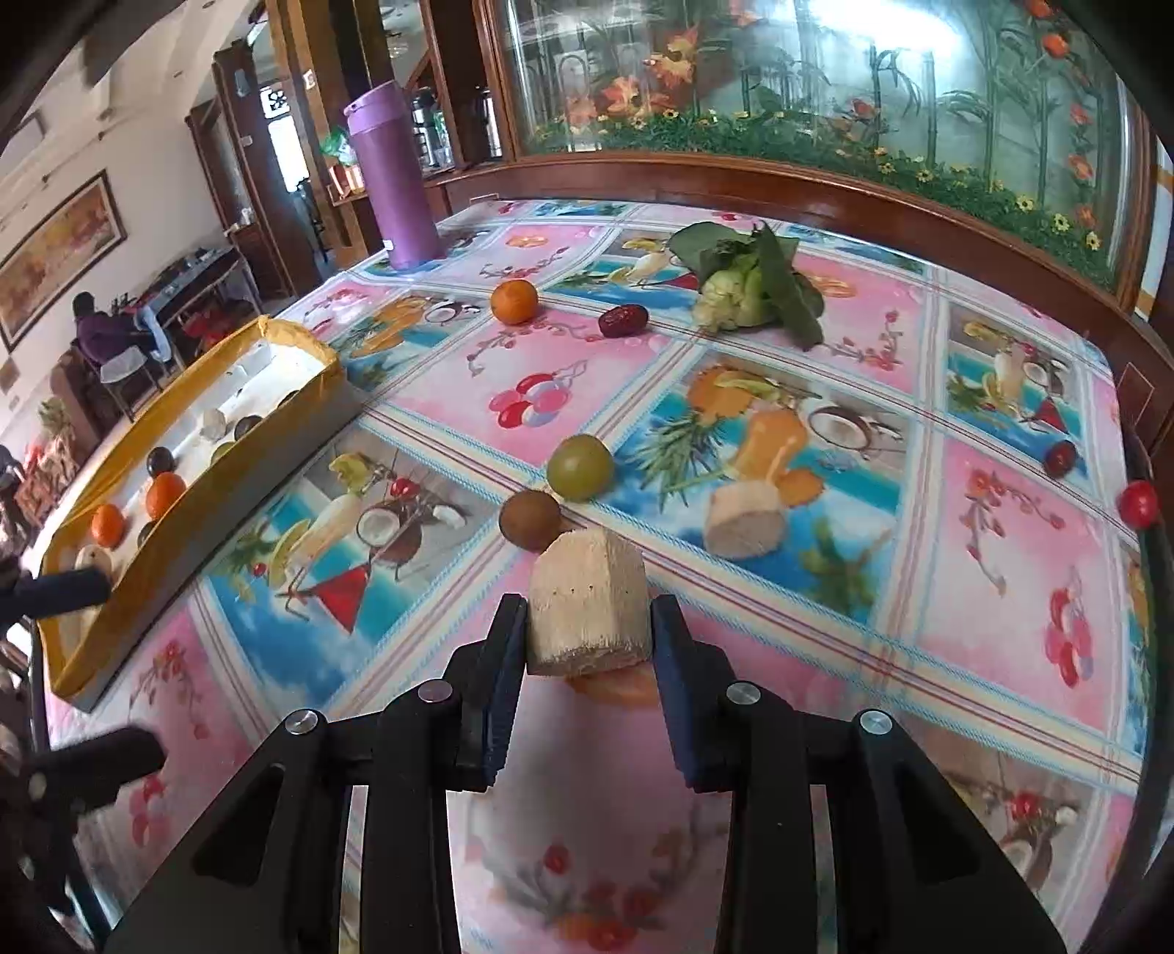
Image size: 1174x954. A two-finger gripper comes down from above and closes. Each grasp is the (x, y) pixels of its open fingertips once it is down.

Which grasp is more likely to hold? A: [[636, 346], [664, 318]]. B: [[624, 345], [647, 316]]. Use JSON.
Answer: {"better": "B", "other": "slips"}

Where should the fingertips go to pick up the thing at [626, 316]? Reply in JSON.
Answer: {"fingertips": [[578, 329], [671, 327]]}

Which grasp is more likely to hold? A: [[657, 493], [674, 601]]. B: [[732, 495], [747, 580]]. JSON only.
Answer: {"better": "B", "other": "misses"}

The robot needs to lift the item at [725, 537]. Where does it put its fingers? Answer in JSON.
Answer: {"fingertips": [[675, 521], [806, 536]]}

